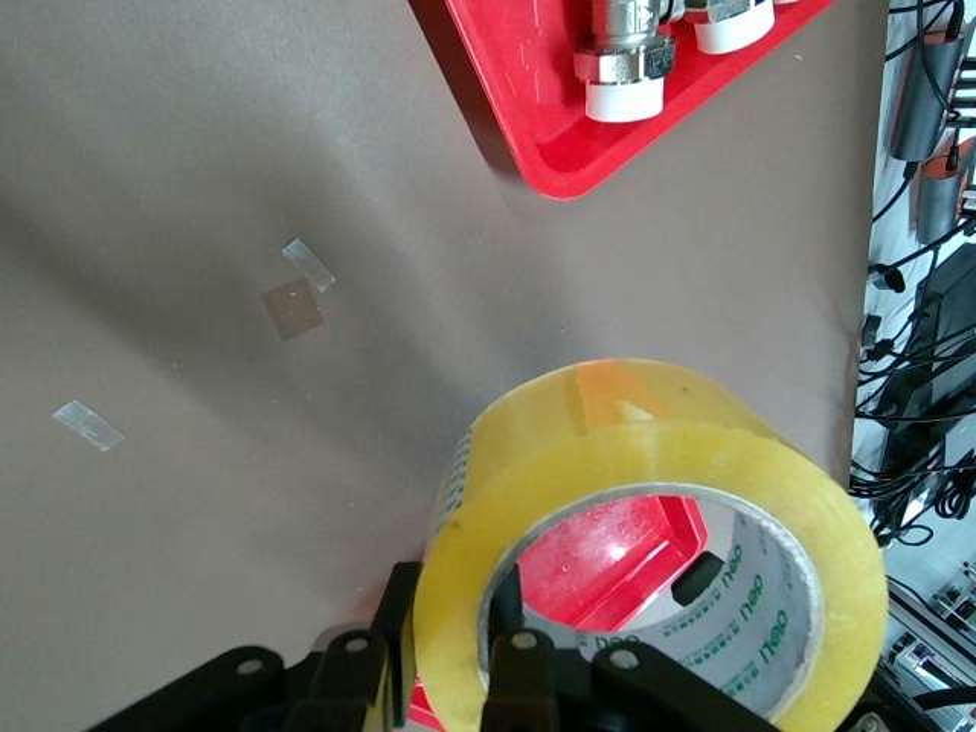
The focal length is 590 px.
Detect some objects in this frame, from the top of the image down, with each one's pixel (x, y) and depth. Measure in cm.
red plastic tray: [520, 52]; 29.8 cm
metal pipe fitting: [622, 66]; 28.7 cm
gray cylinder: [918, 119]; 49.2 cm
gray cylinder: [940, 189]; 56.5 cm
clear tape piece: [296, 250]; 29.7 cm
brown tape piece: [293, 307]; 31.2 cm
clear tape piece: [95, 429]; 29.1 cm
red plastic tray: [600, 566]; 62.9 cm

